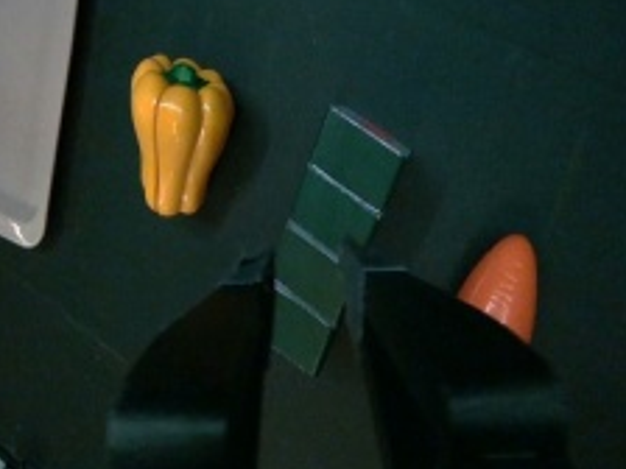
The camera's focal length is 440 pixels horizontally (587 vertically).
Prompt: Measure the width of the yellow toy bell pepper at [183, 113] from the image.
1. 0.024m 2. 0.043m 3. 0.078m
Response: 2

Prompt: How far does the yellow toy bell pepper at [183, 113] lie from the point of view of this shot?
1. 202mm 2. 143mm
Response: 1

